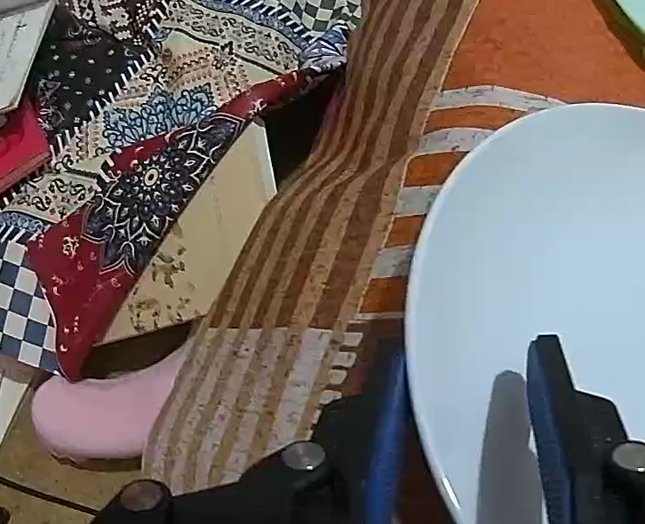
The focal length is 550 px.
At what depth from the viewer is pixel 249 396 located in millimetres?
198

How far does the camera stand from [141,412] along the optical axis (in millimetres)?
306

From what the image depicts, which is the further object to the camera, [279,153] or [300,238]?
[279,153]

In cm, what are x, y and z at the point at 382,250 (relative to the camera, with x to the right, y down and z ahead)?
(2.0, -0.4, 18.1)

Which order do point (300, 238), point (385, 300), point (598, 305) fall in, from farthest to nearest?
1. point (300, 238)
2. point (385, 300)
3. point (598, 305)

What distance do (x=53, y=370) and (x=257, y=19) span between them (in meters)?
0.337

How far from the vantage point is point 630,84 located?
19.8cm

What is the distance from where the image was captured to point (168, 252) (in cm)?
31.0

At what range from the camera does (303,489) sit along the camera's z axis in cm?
7.7

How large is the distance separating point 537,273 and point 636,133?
0.224ft

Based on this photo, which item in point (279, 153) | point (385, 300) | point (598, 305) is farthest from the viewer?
point (279, 153)

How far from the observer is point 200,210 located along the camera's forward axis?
0.308 m

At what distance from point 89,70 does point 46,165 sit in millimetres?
102

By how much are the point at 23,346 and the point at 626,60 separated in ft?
1.229

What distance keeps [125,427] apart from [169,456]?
9.1 centimetres

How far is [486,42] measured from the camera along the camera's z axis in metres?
0.211

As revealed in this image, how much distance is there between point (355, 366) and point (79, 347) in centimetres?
21.7

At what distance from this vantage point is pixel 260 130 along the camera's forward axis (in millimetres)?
316

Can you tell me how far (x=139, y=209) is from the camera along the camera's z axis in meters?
0.304

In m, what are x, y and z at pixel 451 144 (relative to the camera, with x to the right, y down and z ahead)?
(0.044, -0.041, 0.182)

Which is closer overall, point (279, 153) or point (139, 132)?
point (279, 153)

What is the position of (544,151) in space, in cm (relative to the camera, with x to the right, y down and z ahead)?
(6.5, -3.3, 14.9)
